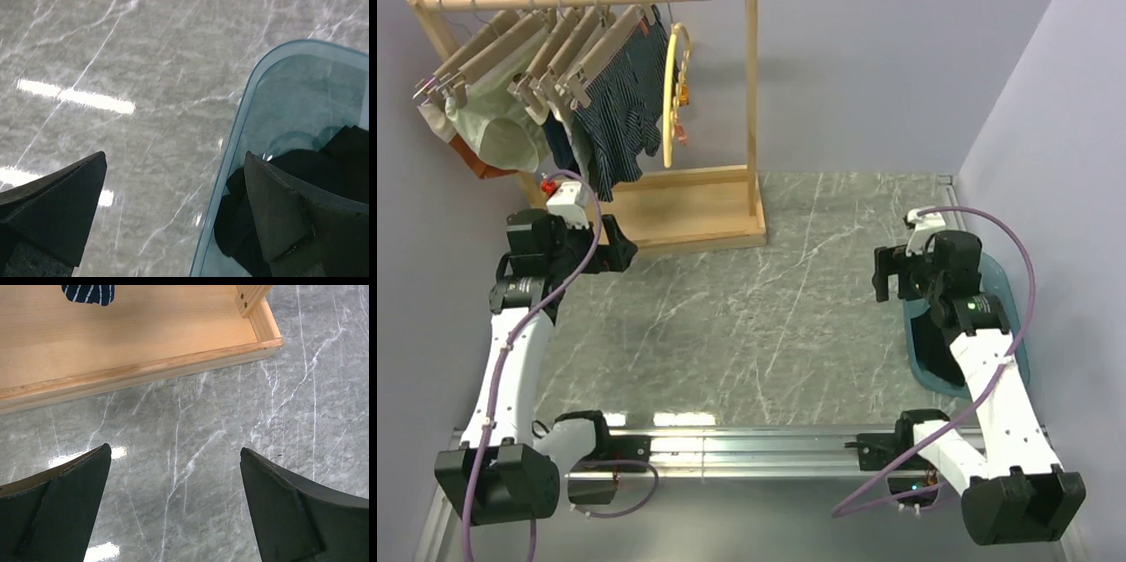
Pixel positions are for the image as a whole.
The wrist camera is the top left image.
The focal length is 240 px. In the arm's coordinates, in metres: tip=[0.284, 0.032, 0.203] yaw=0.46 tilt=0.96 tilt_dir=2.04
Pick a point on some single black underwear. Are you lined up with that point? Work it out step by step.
Single black underwear: pixel (232, 218)
Where the gripper would land if lowered straight down: (180, 152)
Offset right in the image ≈ 0.066 m
Offset up in the image ≈ -0.079 m
Image right, in the arm's axes = (cos(yaw), sin(yaw)) = (cos(0.46), sin(0.46)) = (0.896, 0.444)
Image up, in the arm's axes = (-sin(yaw), cos(yaw)) = (-0.444, 0.896)
Move = offset right * image right + offset up * image up = 0.066 * (0.896, 0.444) + (-0.079) * (-0.444, 0.896) = (0.094, -0.041) m
Target = tip + move = (0.284, 0.032) + (0.094, -0.041) = (0.378, -0.009) m
Length of the move = sqrt(0.094^2 + (-0.041)^2) = 0.103 m
Lined up (within 0.02 m)? 0.103 >= 0.02, so no
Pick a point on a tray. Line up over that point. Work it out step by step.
Tray: pixel (251, 86)
Where the gripper would land if lowered straight down: (180, 152)
Offset right in the image ≈ 0.104 m
Offset up in the image ≈ 0.096 m
Image right, in the arm's axes = (cos(yaw), sin(yaw)) = (cos(0.46), sin(0.46)) = (0.896, 0.444)
Image up, in the arm's axes = (-sin(yaw), cos(yaw)) = (-0.444, 0.896)
Move = offset right * image right + offset up * image up = 0.104 * (0.896, 0.444) + 0.096 * (-0.444, 0.896) = (0.051, 0.132) m
Target = tip + move = (0.284, 0.032) + (0.051, 0.132) = (0.335, 0.164) m
Length of the move = sqrt(0.051^2 + 0.132^2) = 0.142 m
Lined up to begin with (within 0.02 m)? 0.142 >= 0.02, so no
